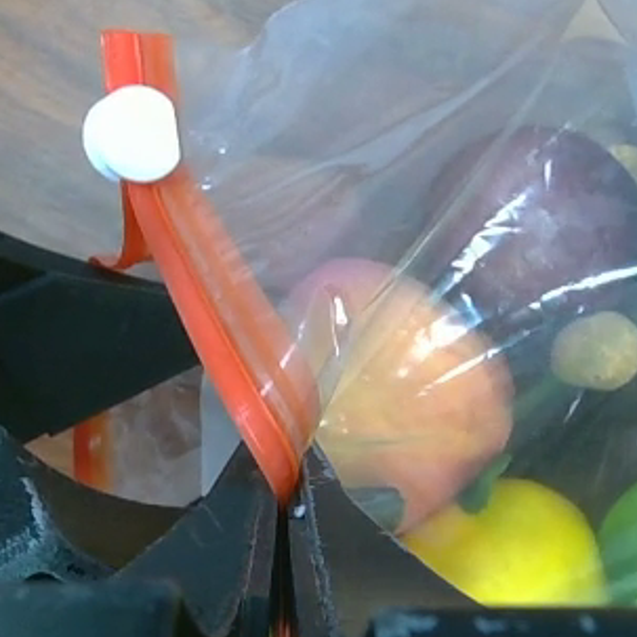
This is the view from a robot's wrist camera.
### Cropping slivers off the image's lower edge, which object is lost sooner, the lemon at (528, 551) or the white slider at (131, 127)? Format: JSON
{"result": "the lemon"}

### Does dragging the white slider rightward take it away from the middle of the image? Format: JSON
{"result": "no"}

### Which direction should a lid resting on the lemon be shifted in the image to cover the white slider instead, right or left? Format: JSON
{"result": "left"}

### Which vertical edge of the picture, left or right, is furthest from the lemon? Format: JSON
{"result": "left"}

